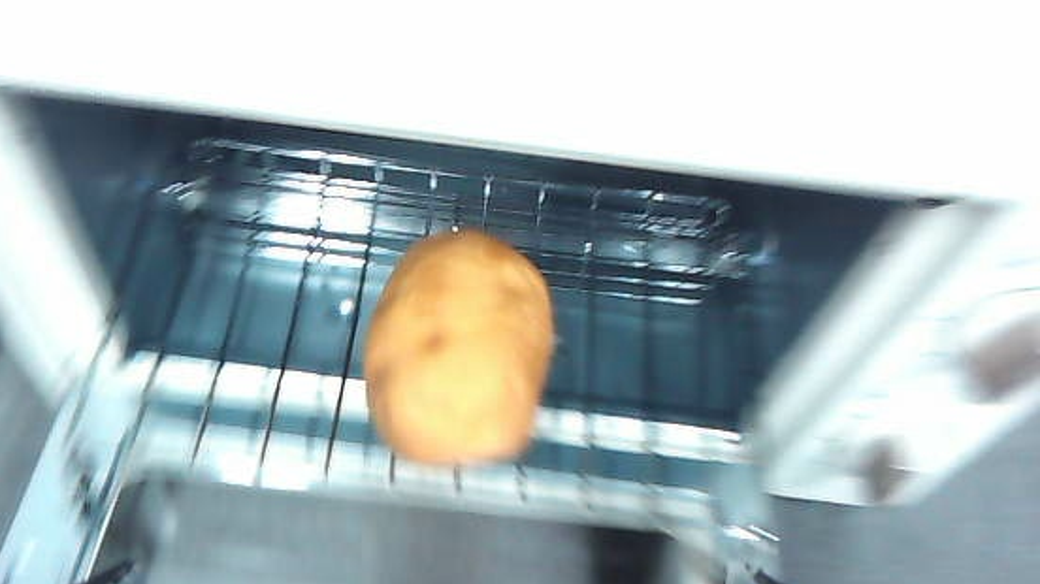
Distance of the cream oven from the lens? roughly 21.9cm
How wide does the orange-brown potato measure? roughly 5.9cm
